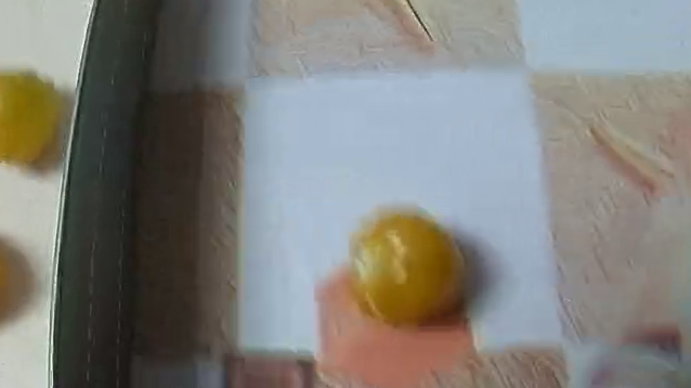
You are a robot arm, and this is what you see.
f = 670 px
I'd like to know the width of the yellow cherry tomato.
1) 23 millimetres
2) 41 millimetres
=> 1) 23 millimetres
Please give distance of the white tray @ column 92, row 92 from the yellow cherry tomato @ column 406, row 268.
1) 69 millimetres
2) 39 millimetres
3) 121 millimetres
4) 214 millimetres
=> 1) 69 millimetres
How far back from the lens is the white tray?
1) 116 millimetres
2) 56 millimetres
3) 242 millimetres
=> 1) 116 millimetres
